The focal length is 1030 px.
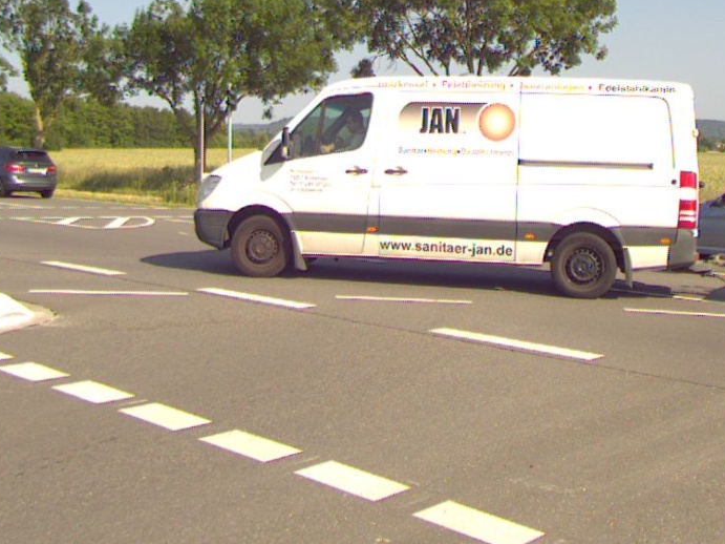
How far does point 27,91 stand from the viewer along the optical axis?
53.2 metres

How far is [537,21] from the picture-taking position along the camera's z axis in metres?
30.6

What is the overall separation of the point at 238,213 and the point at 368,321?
3.80m

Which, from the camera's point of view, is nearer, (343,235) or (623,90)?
(623,90)

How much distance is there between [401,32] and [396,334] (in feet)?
96.0

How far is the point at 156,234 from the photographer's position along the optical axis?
53.2ft

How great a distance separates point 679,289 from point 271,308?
492cm

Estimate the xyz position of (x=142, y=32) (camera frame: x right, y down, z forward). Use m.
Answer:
(-9.55, -9.98, 44.08)

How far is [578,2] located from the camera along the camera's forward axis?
108 ft

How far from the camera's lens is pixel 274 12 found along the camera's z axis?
38515 mm

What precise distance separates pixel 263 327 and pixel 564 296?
12.6 feet

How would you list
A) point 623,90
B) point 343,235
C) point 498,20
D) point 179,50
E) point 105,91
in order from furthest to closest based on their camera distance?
1. point 105,91
2. point 179,50
3. point 498,20
4. point 343,235
5. point 623,90

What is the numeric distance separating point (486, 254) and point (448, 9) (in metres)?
20.6

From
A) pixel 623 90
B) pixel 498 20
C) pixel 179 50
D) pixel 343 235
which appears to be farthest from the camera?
pixel 179 50

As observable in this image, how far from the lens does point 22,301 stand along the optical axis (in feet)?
29.4

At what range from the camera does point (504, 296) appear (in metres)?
10.6

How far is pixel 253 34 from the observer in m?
40.2

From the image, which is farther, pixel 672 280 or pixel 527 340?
pixel 672 280

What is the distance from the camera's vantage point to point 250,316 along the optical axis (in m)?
8.78

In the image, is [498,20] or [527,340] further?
[498,20]

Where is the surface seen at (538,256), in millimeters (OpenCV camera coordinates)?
(1910, -167, 11185)

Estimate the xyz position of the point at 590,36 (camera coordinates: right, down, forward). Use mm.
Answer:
(7871, -7788, 34959)

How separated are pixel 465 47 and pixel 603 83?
1059 inches
